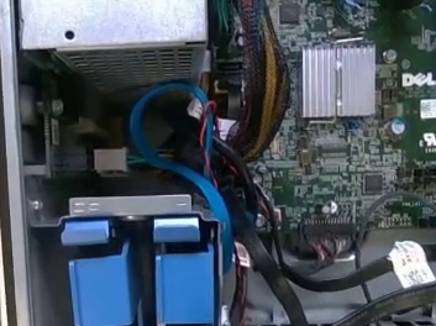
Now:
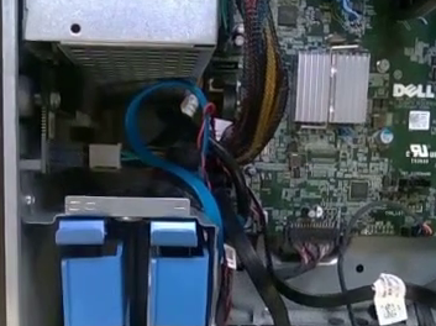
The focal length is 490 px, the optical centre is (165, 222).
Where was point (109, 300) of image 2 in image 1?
[117, 298]
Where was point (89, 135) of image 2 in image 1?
[97, 142]
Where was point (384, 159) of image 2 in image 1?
[397, 150]
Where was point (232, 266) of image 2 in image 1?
[246, 264]
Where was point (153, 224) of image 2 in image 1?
[156, 221]
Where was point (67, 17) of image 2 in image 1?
[61, 25]
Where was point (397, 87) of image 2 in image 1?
[405, 76]
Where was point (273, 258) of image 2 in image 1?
[285, 254]
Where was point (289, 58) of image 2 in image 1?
[294, 55]
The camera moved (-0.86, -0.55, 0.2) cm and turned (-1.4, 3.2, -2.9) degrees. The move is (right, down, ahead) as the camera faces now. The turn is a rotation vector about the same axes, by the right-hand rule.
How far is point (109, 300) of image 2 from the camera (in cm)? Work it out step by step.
Same point in image 1: (117, 298)
Lens distortion: small
Without the rotation = (117, 298) rotated by (1.4, -3.2, 2.9) degrees = (86, 283)
Parallax in x = 86 - 109 = -23 px
Pixels from centre = 86 - 165 = -79 px
Depth = (focal length × move right - pixels from centre × move ahead) / parallax = (490 × (-0.86) - (-79) × 0.2) / (-23) = (-421.4 - (-15.8)) / (-23) = -405.6 / (-23) = 17.6 cm
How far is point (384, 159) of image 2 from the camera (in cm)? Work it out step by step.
Same point in image 1: (397, 150)
Lens distortion: small
Without the rotation = (397, 150) rotated by (1.4, -3.2, 2.9) degrees = (369, 151)
Parallax in x = 369 - 384 = -15 px
Pixels from centre = 369 - 165 = 204 px
Depth = (focal length × move right - pixels from centre × move ahead) / parallax = (490 × (-0.86) - 204 × 0.2) / (-15) = (-421.4 - 40.8) / (-15) = -462.2 / (-15) = 30.8 cm
